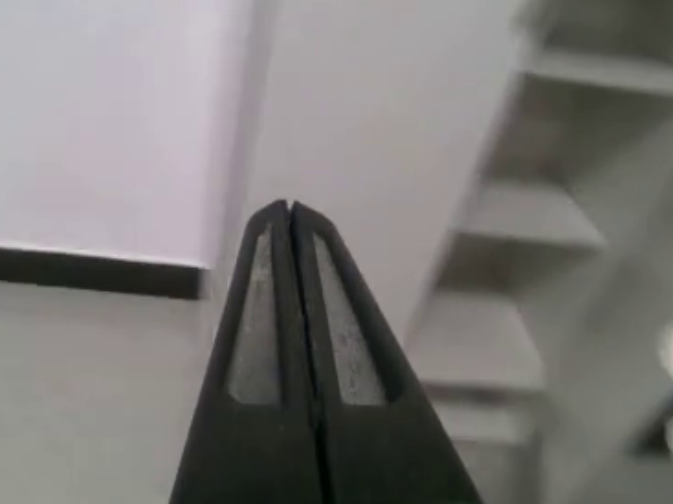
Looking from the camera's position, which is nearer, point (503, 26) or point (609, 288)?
point (503, 26)

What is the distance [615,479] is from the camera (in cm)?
94.1

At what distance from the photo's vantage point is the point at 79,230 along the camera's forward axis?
85.9cm

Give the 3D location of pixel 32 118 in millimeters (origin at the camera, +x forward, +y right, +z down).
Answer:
(738, -403, -178)

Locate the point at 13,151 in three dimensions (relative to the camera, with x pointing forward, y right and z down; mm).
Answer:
(763, -444, -140)

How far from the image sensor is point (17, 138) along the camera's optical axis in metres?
0.75

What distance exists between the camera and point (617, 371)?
30.14 inches

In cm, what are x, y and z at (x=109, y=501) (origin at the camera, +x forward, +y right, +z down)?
(70.2, -28.0, 30.8)

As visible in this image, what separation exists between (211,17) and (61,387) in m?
0.53

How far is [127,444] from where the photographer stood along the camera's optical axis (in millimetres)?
761

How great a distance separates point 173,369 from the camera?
853 mm

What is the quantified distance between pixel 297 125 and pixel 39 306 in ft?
1.87

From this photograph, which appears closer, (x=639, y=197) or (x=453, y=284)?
(x=639, y=197)

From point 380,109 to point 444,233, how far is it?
168 mm

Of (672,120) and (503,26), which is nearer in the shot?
(503,26)

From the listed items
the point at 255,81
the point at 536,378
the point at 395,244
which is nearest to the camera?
the point at 255,81

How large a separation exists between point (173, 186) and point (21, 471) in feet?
1.40

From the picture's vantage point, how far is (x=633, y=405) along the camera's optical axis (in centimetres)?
76.7

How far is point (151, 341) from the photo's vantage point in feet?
2.86

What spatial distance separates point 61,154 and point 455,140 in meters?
0.53

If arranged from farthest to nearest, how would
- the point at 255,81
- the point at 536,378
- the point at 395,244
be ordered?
the point at 536,378 > the point at 395,244 > the point at 255,81

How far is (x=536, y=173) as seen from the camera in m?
0.85

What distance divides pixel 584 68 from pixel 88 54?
55.1 centimetres
